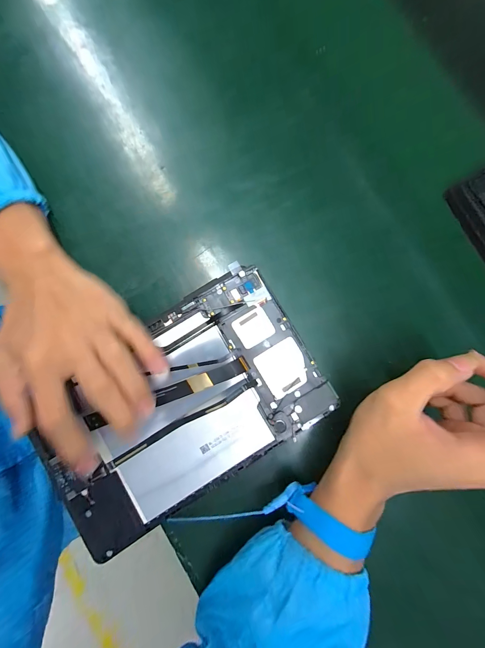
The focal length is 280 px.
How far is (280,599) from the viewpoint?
0.22 metres

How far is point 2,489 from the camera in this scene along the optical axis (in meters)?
0.24

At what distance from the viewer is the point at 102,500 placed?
0.25 meters

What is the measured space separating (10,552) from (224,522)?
0.17 meters

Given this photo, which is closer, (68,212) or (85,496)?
(85,496)

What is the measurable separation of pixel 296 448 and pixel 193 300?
0.18 meters

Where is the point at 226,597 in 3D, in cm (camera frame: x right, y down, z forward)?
(-1.5, 21.5, 24.3)

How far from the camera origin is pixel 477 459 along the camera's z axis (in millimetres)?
182

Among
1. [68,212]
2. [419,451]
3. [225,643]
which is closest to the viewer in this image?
[419,451]

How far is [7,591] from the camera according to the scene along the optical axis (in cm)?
21.2

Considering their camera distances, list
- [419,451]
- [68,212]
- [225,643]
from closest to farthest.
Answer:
[419,451] < [225,643] < [68,212]

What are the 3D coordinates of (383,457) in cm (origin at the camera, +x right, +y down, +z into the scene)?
(10.0, 9.3, 21.3)

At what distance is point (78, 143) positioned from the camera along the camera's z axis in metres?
0.28

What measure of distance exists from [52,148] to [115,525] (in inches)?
14.72

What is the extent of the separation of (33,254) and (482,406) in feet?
1.25

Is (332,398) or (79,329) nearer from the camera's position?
(79,329)

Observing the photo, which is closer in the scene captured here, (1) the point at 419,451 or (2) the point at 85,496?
(1) the point at 419,451

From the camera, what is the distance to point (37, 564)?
0.776 ft

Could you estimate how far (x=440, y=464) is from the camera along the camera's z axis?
19.4 cm

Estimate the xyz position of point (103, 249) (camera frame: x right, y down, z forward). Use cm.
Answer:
(-14.5, -8.0, 27.5)

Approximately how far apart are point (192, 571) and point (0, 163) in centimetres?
40.0

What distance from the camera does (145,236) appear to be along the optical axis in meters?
0.28

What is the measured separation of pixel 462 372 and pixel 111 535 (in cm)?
30.4
